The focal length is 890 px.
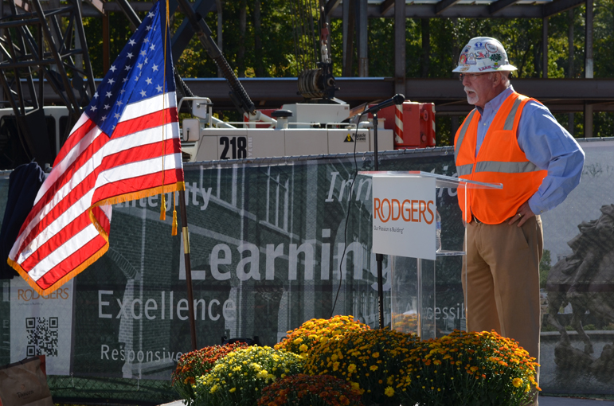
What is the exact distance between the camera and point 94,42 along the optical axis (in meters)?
43.5

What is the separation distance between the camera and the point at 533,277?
5112mm

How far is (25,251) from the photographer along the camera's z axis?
6354mm

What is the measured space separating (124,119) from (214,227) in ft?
7.97

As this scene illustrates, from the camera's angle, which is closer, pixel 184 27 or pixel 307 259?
pixel 307 259

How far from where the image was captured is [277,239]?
8.23 meters

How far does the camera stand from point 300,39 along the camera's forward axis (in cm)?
3613

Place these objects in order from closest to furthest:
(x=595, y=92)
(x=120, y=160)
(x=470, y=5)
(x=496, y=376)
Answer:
1. (x=496, y=376)
2. (x=120, y=160)
3. (x=595, y=92)
4. (x=470, y=5)

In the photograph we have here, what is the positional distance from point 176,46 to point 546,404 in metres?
13.8

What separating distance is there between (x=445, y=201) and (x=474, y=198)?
214 millimetres

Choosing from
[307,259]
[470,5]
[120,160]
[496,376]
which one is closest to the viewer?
[496,376]

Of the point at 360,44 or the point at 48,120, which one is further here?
the point at 360,44

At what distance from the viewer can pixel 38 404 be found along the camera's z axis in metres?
8.23

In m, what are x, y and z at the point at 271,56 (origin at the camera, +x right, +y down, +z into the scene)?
(-1.72, -7.04, 43.24)

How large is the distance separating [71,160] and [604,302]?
4199 millimetres

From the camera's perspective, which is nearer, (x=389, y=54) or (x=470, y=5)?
(x=470, y=5)

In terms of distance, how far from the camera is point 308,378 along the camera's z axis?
4629mm

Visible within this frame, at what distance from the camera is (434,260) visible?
484 centimetres

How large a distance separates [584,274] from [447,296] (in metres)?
1.15

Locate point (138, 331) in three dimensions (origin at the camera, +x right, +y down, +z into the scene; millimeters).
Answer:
(-1635, 1246, 8702)

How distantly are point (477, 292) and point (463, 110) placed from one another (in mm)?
29335

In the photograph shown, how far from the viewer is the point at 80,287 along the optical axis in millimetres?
8998

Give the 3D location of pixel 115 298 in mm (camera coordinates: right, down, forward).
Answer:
(-1876, 935, 8830)
